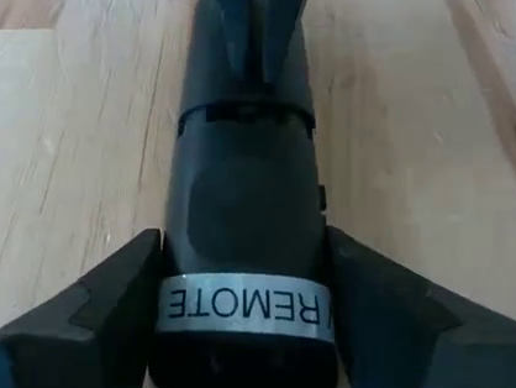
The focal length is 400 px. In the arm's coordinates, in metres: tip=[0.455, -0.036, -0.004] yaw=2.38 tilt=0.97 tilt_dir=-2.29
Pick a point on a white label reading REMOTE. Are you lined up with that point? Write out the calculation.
White label reading REMOTE: pixel (243, 308)
Going straight down, the gripper lands at: (236, 246)
Gap right in the picture: about 0.000 m
Gap up in the picture: about -0.023 m
Picture right, in the arm's axes = (cos(yaw), sin(yaw)) = (cos(2.38), sin(2.38)) = (-0.724, 0.690)
Picture up, in the arm's axes = (-sin(yaw), cos(yaw)) = (-0.690, -0.724)
Move = gap right * picture right + gap up * picture up = 0.000 * (-0.724, 0.690) + (-0.023) * (-0.690, -0.724) = (0.016, 0.017) m
Goal = tip + move = (0.455, -0.036) + (0.016, 0.017) = (0.471, -0.019) m
Distance to move = sqrt(0.016^2 + 0.017^2) = 0.023 m
Lined up (within 0.02 m)? 0.023 >= 0.02, so no
